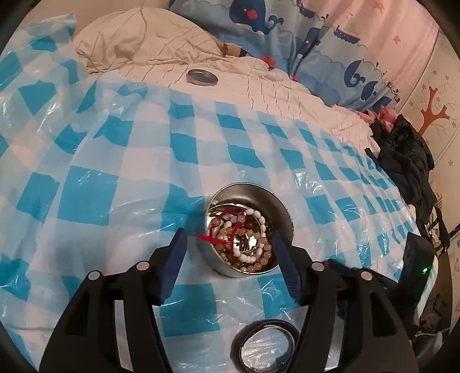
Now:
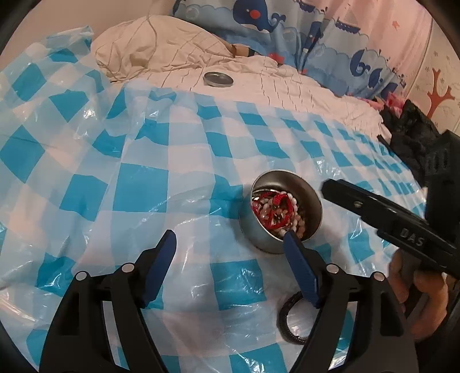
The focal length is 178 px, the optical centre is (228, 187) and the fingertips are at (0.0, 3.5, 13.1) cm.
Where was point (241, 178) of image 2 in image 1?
[204, 188]
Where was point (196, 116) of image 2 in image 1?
[166, 114]
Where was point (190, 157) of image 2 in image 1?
[146, 161]
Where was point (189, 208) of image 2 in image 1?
[137, 221]
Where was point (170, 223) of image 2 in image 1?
[114, 238]
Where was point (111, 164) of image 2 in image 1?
[68, 164]
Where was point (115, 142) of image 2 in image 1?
[78, 138]
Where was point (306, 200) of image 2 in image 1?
[277, 219]
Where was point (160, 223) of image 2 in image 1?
[102, 237]
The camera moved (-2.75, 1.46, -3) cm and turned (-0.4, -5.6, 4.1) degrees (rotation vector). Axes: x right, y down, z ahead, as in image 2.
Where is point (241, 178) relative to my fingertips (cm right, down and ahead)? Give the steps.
In image 1: (204, 188)
Lens distortion: small
With the camera's turn undone = (204, 188) rotated by (0.4, 5.6, -4.1) degrees = (222, 188)
Parallax in x = 222 - 241 = -19 px
Pixels from centre = 222 - 228 = -6 px
Depth = (focal length · move right - pixels from centre · move ahead) / parallax = (178 · (-2.75) - (-6) · (-3)) / (-19) = (-489.5 - 18) / (-19) = -507.5 / (-19) = 26.7 cm
Right of the camera = (x - centre x) · depth / focal length = (241 - 228) · 26.7 / 178 = 1.9 cm
Down from the camera = (y - centre y) · depth / focal length = (178 - 187) · 26.7 / 178 = -1.3 cm
From the fingertips = (right, down, depth) - fingertips = (1.9, -1.3, 26.7) - (0.0, 3.5, 13.1) = (1.9, -4.8, 13.6) cm
If I closed now, would that point be between the fingertips? no
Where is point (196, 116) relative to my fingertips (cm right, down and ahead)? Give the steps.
In image 1: (166, 114)
Lens distortion: too large to triangulate
Depth by eye ≈ 30.0 cm
Right of the camera ≈ -5.7 cm
Down from the camera ≈ -12.8 cm
From the fingertips = (right, down, depth) - fingertips = (-5.7, -12.8, 30.0) - (0.0, 3.5, 13.1) = (-5.7, -16.3, 16.9) cm
If I closed now, would that point be between the fingertips? no
